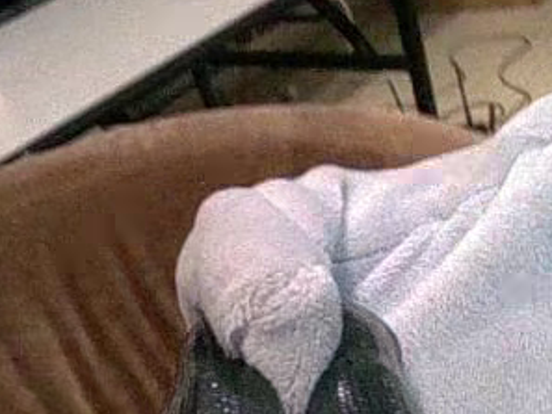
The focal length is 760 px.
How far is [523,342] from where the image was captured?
0.12 metres

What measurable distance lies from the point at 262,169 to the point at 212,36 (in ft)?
1.04

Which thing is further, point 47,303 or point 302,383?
point 47,303

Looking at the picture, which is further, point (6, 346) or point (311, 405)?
point (6, 346)

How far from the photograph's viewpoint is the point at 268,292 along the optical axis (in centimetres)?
7.5

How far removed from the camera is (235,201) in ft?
0.33

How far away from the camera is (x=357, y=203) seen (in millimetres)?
123

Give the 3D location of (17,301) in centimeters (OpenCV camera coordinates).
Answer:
(-20.4, 7.5, 58.4)

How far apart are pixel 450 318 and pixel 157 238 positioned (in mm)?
505

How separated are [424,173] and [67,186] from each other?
52.4 cm

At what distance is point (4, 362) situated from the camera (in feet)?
1.88

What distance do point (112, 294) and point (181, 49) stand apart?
35.8 cm

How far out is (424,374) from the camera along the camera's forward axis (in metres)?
0.11

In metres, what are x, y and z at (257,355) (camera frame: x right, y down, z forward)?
(-0.002, 0.014, 0.073)

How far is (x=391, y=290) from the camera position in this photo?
0.11 metres

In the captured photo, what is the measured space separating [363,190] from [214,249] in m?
0.05

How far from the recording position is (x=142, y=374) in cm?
59.4

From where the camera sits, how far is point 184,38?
2.926 feet

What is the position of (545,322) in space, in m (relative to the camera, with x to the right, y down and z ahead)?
(0.040, 0.018, 0.117)

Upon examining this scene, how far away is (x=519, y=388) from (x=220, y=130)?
547 mm

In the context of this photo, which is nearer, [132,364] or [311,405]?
[311,405]
